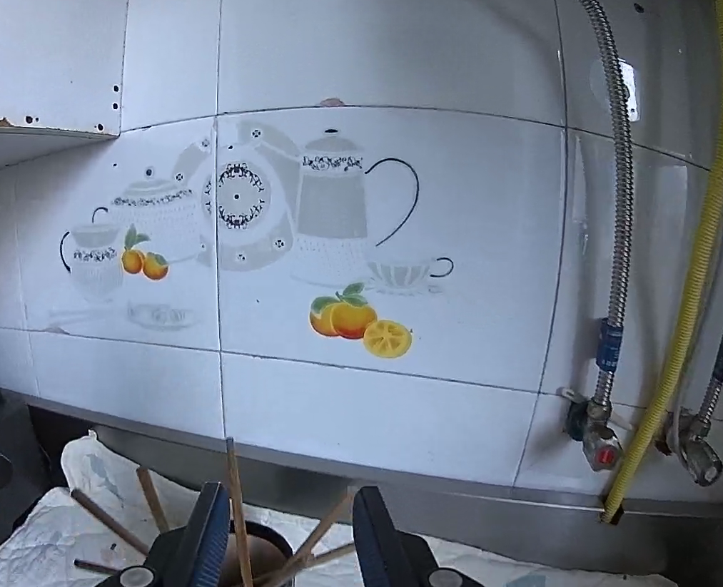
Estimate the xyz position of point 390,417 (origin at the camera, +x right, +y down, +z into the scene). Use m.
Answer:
(0.031, 0.124, 0.431)

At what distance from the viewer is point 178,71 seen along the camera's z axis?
0.399 m

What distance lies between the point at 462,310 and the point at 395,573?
1.119ft

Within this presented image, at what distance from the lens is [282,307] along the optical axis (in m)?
0.430

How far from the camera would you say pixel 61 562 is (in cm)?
33.9

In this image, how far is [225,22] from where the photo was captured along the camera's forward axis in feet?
1.253

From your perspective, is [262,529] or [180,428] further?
[180,428]

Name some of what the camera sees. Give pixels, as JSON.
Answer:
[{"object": "yellow hose", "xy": [700, 285]}]

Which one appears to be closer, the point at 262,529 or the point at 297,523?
the point at 262,529

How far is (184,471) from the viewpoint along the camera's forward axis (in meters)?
0.457

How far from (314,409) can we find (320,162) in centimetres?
24.9

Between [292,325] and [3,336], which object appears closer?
[292,325]

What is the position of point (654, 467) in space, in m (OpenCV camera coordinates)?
(0.338, 0.168, 0.382)

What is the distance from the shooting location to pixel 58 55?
1.011ft

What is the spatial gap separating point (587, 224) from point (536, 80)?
5.44 inches

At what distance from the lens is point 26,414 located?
0.429 meters

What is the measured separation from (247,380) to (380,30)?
386mm

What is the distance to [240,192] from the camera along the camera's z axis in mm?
415
